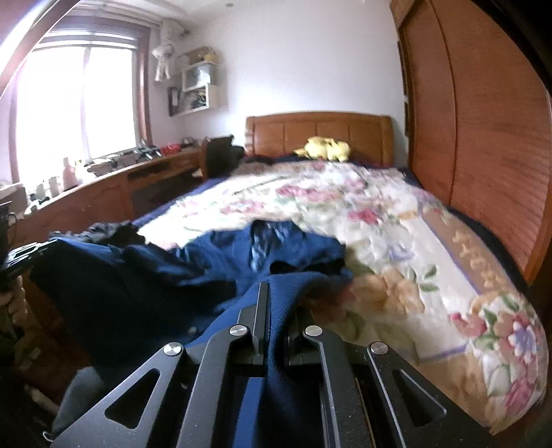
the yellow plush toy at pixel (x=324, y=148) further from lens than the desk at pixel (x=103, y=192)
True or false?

True

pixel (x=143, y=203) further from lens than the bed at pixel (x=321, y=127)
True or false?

False

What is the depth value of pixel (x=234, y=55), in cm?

About 166.2 centimeters

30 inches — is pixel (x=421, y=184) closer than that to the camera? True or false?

False

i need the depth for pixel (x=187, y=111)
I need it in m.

About 1.899 meters

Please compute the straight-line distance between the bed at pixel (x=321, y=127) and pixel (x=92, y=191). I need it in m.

About 1.897 meters

